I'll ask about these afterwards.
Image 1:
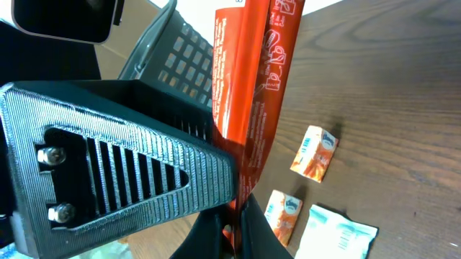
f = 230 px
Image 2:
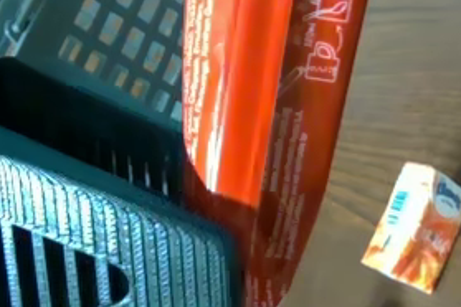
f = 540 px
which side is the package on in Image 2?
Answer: right
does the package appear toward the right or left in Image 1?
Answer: right
